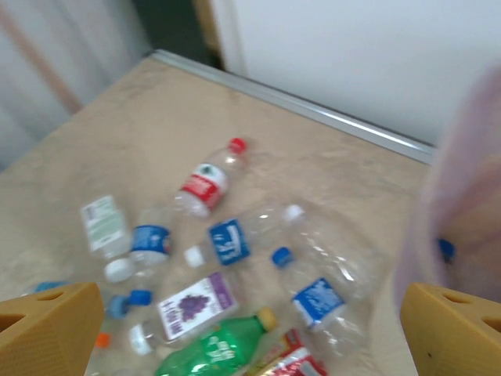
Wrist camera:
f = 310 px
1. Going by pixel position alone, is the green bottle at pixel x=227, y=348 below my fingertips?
Yes.
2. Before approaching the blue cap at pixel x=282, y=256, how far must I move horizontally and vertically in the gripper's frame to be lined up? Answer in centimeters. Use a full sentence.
Aligning the claw with the blue cap at pixel x=282, y=256 in gripper coordinates takes 4.4 cm right and 21.3 cm down.
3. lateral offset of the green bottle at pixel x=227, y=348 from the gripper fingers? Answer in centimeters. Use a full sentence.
Laterally, the green bottle at pixel x=227, y=348 lies away from the gripper tips by 2.8 cm left.
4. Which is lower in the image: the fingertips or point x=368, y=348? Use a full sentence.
In the image, point x=368, y=348 appears lower than the fingertips.
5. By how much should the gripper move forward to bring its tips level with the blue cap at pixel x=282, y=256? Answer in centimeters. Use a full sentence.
The approach-axis offset between the TCP and the blue cap at pixel x=282, y=256 is 27.8 cm.
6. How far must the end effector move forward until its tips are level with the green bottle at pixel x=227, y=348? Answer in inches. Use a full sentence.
Looking down the gripper's axis, the fingertips are behind the green bottle at pixel x=227, y=348 by 6.6 in.
